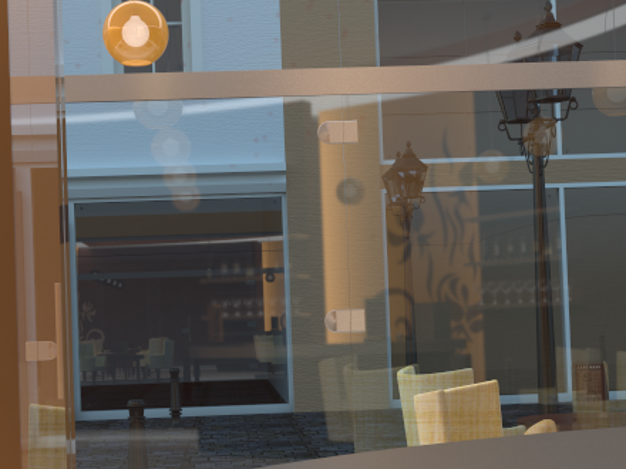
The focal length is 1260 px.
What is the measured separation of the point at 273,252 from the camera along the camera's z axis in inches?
262

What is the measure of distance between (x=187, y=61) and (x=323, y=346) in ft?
5.47

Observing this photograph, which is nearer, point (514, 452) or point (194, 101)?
point (514, 452)

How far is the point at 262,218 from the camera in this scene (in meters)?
6.65

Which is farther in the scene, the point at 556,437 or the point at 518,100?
the point at 518,100

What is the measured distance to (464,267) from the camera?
264 inches

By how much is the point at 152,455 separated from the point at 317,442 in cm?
87

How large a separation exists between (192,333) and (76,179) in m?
1.01

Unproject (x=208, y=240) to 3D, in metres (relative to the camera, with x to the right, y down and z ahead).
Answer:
(-0.55, 0.03, 6.63)

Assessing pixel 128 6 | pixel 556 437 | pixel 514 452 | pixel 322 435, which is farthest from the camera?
pixel 322 435

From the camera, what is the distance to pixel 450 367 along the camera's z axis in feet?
21.9

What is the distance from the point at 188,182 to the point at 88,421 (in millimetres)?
1354

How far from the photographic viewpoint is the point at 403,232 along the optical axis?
22.0ft

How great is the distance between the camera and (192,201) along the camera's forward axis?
261 inches

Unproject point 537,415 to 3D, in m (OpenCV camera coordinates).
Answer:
(1.18, 0.96, 6.68)

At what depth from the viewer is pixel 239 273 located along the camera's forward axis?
261 inches

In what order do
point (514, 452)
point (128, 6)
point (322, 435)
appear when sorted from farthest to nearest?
point (322, 435) > point (128, 6) > point (514, 452)

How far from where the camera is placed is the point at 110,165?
662 centimetres

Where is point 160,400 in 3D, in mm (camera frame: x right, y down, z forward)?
(-800, 866, 6547)

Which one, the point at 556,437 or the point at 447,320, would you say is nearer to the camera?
the point at 556,437

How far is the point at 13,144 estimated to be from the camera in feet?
0.99

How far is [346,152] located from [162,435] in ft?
5.82

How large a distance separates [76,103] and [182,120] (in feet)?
1.86
